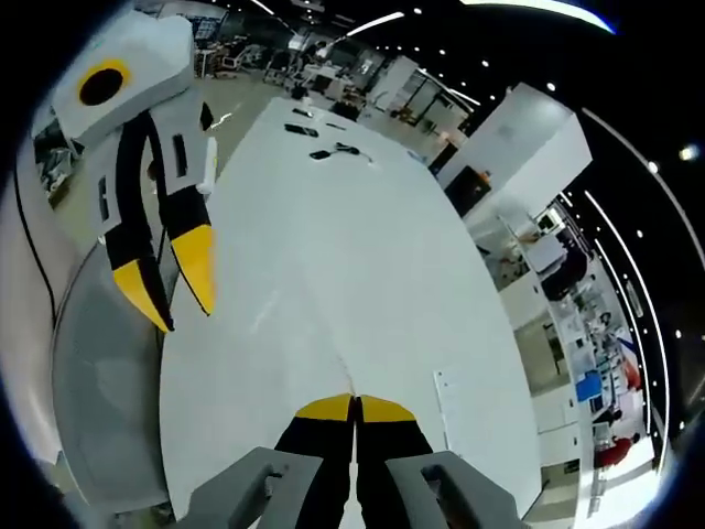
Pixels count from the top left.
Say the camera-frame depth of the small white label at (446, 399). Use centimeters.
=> ~49.6 centimeters
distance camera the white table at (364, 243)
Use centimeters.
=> ~64.6 centimeters
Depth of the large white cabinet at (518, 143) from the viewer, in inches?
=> ~71.0 inches
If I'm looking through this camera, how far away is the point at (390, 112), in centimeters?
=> ~502.2 centimeters
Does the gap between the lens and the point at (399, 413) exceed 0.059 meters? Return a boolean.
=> True
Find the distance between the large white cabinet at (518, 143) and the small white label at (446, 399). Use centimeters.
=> ~283.2 centimeters
